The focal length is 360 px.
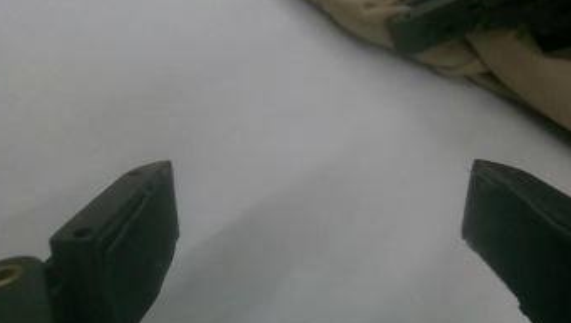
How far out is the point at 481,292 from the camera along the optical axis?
0.477ft

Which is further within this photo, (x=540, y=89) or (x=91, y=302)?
(x=540, y=89)

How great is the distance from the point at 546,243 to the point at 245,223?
0.319 feet

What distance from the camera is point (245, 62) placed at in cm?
18.4

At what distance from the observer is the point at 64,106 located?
0.151 m

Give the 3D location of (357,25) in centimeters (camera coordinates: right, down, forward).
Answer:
(3.9, -7.4, 19.8)

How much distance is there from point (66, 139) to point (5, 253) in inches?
1.83

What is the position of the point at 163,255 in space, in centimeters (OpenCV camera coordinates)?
(-2.9, 2.2, 8.6)

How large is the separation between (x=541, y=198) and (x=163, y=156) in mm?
127

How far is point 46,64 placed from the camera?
16.0 centimetres

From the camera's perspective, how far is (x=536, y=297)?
0.073m

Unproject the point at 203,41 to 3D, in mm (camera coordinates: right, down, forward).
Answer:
(-42, -62, 186)

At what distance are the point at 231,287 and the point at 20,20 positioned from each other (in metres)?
0.159

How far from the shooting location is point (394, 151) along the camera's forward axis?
173 mm

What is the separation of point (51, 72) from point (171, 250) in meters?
0.118

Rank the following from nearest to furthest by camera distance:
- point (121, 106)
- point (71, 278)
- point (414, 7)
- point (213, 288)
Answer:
point (71, 278)
point (213, 288)
point (121, 106)
point (414, 7)

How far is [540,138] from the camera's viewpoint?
198 millimetres

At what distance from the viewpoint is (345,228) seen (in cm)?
14.8

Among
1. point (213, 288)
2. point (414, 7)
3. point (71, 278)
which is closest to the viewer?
point (71, 278)

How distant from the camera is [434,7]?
17.6 centimetres

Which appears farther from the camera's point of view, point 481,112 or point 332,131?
point 481,112

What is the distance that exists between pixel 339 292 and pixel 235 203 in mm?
52

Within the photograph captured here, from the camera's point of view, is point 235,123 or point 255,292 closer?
point 255,292
